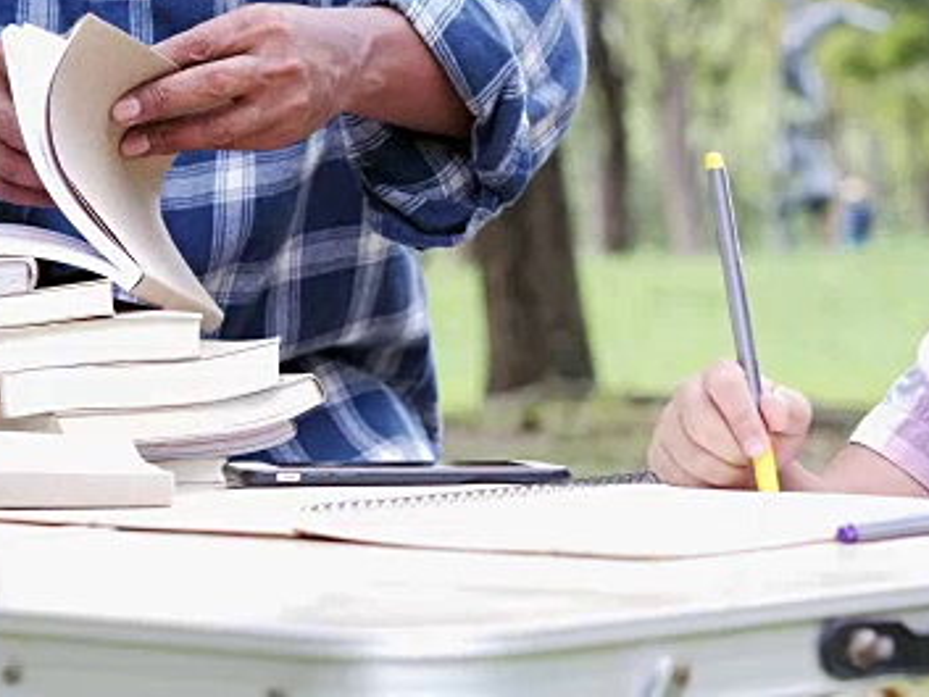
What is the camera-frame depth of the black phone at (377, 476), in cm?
208.0
